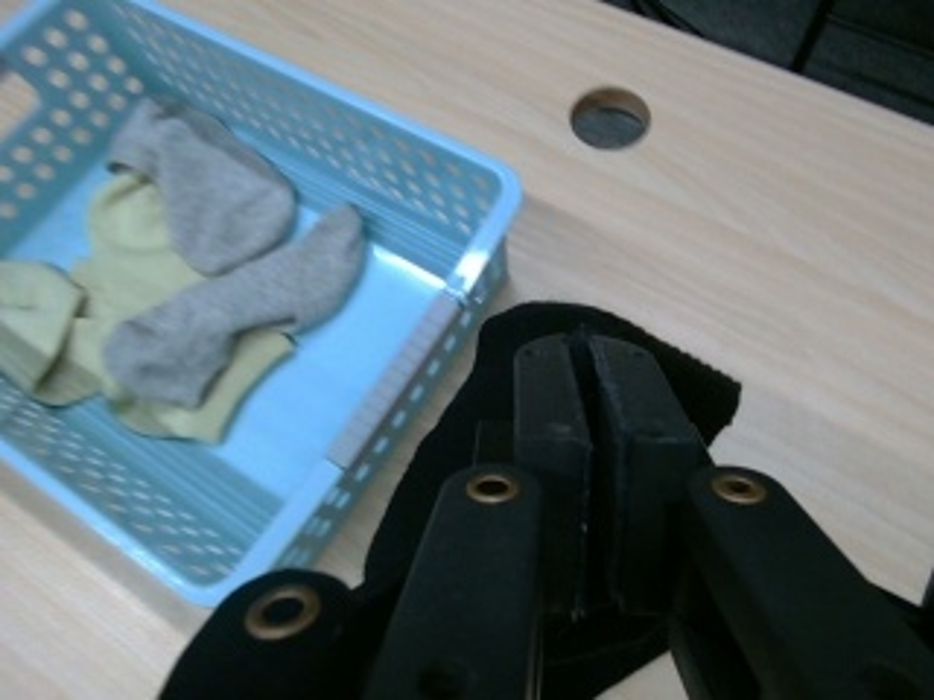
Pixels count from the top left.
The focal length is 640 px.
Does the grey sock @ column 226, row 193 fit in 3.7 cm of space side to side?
nope
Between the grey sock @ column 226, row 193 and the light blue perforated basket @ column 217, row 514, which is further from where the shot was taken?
The grey sock sits farther back.
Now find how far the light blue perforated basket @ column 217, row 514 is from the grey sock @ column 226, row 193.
Looks like 18.4 cm.
